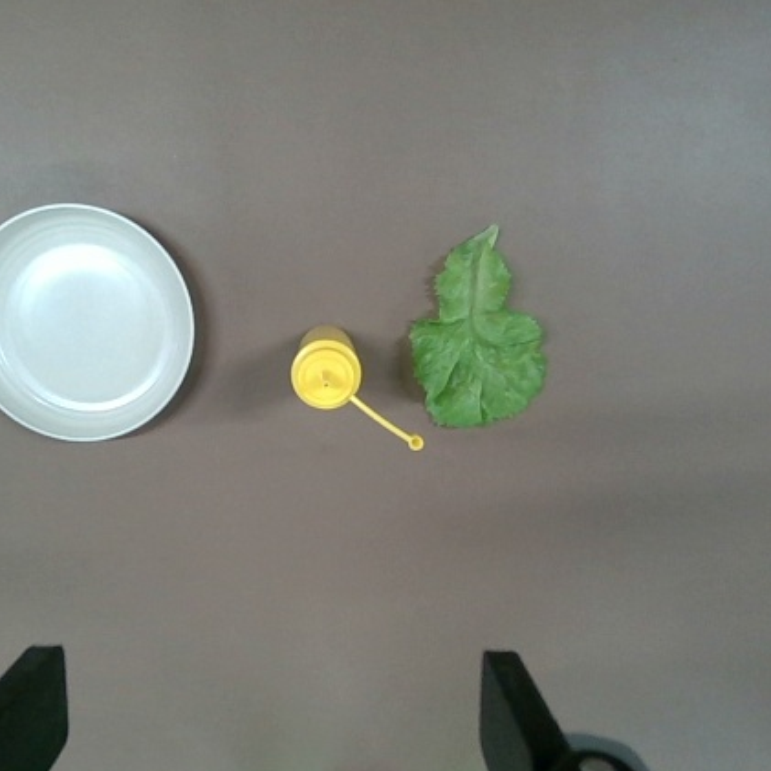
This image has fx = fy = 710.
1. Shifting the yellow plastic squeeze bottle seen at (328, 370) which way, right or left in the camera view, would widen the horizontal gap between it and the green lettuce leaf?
Left.
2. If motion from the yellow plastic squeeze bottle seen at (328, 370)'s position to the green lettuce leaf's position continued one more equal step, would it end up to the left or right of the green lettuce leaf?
Right.
